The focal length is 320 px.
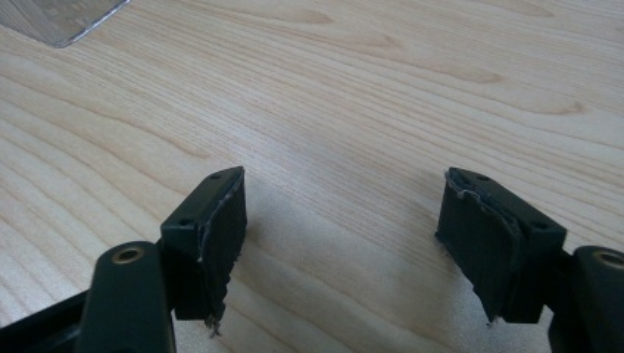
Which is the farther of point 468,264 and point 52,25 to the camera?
point 52,25

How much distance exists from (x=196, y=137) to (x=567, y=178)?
0.14 metres

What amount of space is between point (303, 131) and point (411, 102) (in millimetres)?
47

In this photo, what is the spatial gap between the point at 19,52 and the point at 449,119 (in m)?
0.20

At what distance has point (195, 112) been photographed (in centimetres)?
13.2

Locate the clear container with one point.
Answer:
(65, 19)

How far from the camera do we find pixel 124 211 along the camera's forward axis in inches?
4.36

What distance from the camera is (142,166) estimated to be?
0.12 meters

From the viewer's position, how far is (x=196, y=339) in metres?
0.09

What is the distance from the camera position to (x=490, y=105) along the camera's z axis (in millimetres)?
132

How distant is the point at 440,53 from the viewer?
14.7 cm

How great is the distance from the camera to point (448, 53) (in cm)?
14.7

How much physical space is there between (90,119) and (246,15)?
88 millimetres

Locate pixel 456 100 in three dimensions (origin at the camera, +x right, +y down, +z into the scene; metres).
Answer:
(0.061, -0.032, 0.133)

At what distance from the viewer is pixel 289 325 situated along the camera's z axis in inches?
3.65

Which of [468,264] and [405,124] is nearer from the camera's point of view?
[468,264]

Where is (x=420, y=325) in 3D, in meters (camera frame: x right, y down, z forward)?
(0.032, 0.044, 0.092)

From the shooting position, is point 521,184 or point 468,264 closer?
point 468,264
